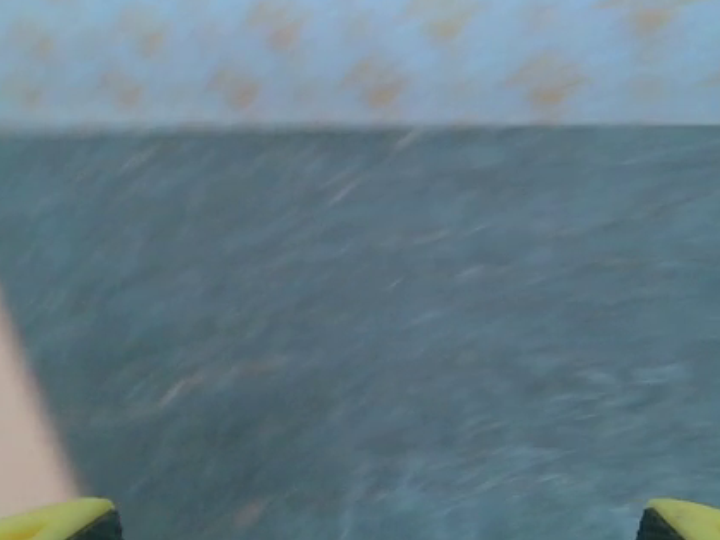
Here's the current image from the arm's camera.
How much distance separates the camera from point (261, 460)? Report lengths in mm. 410 millimeters.
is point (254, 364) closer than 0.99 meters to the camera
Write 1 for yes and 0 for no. 1
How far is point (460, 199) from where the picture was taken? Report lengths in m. 0.502 meters.
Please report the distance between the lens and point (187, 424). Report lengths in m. 0.443 meters.
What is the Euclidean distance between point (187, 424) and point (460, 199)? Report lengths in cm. 25.1 centimeters.
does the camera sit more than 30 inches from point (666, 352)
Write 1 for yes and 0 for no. 0
